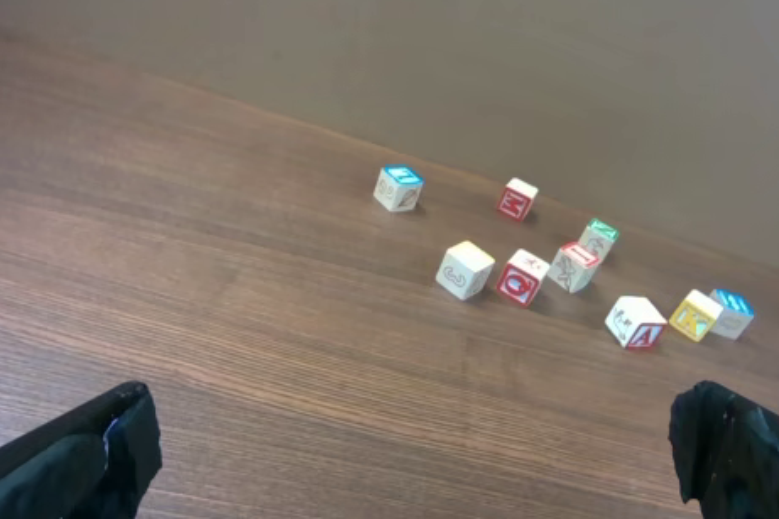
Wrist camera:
remaining stroke from the gripper tips to the shell-and-W cube near (397, 190): 38 centimeters
the shell-and-W cube near (397, 190) lateral position vs fingertips: Left: 3 centimeters
